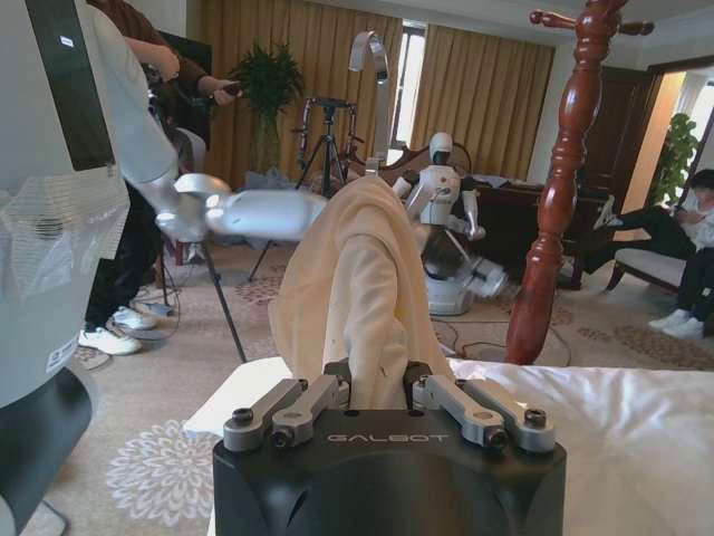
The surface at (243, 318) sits 2.43 m from the camera.
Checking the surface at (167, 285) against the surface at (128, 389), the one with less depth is the surface at (128, 389).
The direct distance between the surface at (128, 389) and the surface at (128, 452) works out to 0.37 m.
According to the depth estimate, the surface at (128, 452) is 1.39 m from the camera.
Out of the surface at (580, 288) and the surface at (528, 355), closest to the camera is the surface at (528, 355).
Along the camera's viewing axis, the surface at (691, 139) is 4.24 m out.
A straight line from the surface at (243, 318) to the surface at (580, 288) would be 3.02 m long.
